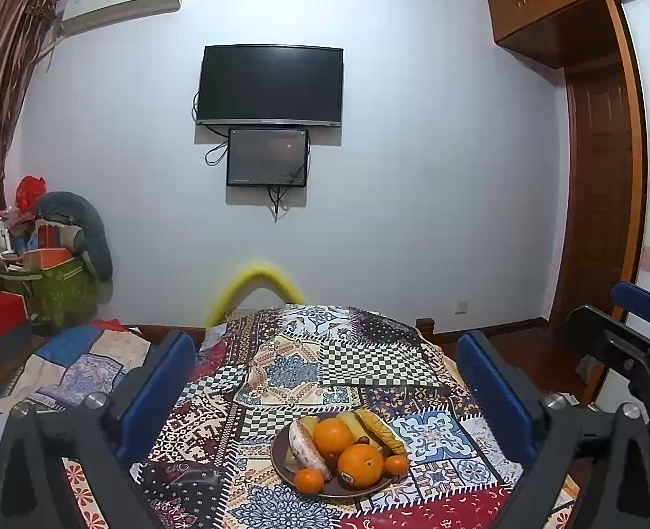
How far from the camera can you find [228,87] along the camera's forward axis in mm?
1321

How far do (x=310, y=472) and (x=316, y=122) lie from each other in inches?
57.15

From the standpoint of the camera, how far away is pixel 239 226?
5.177 ft

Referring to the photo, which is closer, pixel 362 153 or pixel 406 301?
pixel 362 153

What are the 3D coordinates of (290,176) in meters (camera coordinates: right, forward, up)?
(-0.170, 1.481, 0.423)

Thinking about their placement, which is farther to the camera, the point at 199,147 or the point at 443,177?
the point at 443,177

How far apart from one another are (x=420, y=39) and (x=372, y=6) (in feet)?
1.133

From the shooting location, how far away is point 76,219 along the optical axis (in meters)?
1.260

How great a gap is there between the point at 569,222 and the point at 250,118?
2203 millimetres

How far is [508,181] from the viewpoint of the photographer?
1742 millimetres

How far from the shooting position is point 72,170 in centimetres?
132.5

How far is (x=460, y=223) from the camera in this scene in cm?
176.1

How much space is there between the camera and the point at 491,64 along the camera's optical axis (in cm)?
152.7

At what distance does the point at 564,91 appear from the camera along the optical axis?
5.152 ft

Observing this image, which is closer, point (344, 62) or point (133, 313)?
point (344, 62)

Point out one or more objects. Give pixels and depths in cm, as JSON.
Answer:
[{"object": "dark plate", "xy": [347, 493], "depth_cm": 33.6}, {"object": "television", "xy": [269, 84], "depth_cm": 134.9}, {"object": "bed", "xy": [304, 364], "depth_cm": 71.0}, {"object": "smaller screen", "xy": [267, 157], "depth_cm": 144.1}]

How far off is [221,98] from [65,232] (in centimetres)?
107.2

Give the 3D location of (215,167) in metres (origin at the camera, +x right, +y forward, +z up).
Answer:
(-0.558, 1.484, 0.484)
